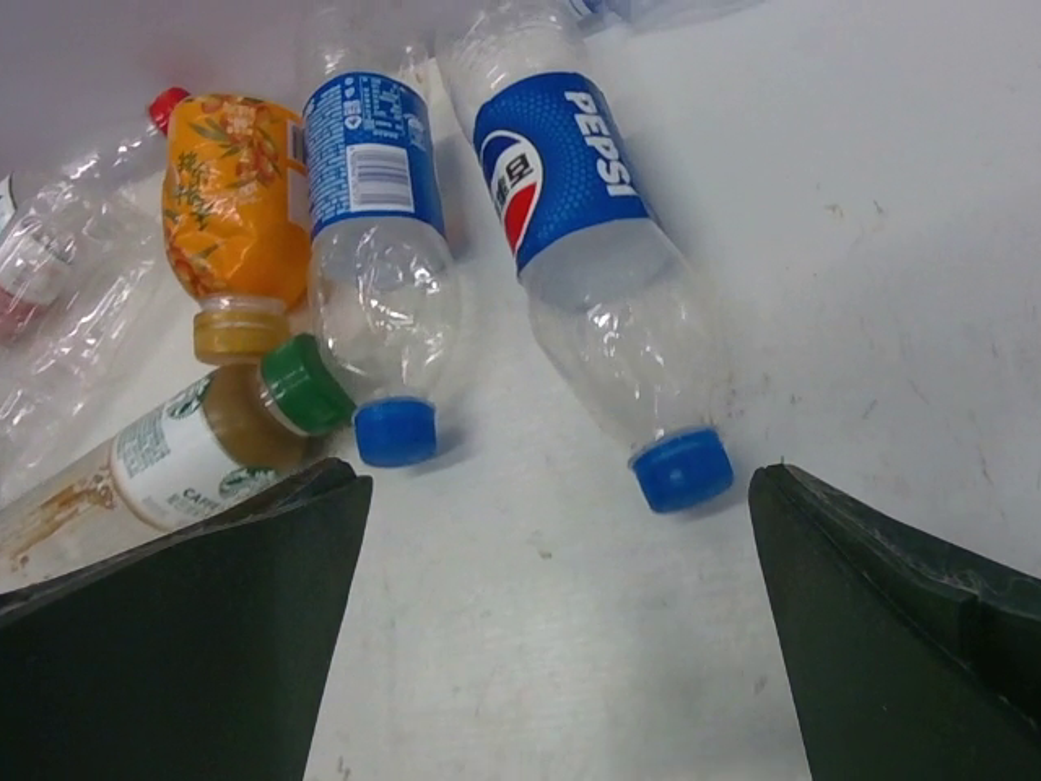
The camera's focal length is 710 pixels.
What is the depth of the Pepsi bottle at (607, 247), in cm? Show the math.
Actual span ≈ 5.2 cm
Edges: (524, 287), (657, 225)
Apparent span = √((657 − 524)² + (287 − 225)²) = 147 px
Distance from the camera = focal length × actual span ÷ apparent span = 710 × 5.2 ÷ 147 = 25.1 cm
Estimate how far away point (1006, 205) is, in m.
0.25
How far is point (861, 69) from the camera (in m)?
0.29
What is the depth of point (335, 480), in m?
0.13
